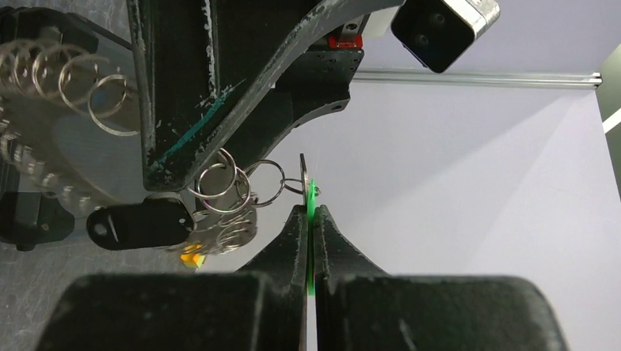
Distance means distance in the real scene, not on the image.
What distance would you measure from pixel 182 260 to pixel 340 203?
37.7 cm

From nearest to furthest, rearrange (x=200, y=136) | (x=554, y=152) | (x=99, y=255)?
(x=200, y=136) → (x=99, y=255) → (x=554, y=152)

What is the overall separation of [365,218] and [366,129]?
0.812 feet

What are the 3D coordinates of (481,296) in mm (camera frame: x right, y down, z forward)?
(16, 11, 32)

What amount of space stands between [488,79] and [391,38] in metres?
0.288

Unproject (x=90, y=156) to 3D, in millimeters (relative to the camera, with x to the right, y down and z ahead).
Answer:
(-221, -20, 346)

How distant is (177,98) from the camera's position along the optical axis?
11.3cm

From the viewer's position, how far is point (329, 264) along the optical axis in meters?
0.082

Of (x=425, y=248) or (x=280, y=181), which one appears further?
(x=280, y=181)

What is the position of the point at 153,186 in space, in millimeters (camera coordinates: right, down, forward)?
(-50, 4, 110)

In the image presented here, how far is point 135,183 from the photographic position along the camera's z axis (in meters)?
0.415

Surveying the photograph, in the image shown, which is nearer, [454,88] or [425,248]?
[425,248]

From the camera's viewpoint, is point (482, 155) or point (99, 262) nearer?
point (99, 262)

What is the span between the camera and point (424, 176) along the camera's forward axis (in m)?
0.834

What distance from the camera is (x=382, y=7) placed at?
0.431ft

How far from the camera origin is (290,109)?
216 millimetres

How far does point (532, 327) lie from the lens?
3.0 centimetres

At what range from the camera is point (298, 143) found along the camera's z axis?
3.024 ft

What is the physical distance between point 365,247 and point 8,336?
610mm

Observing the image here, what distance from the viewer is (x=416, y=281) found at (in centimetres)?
3.3

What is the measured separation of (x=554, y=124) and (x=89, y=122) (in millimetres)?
976

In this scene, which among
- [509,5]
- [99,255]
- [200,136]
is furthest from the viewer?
[509,5]

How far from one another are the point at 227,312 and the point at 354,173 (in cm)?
84.0
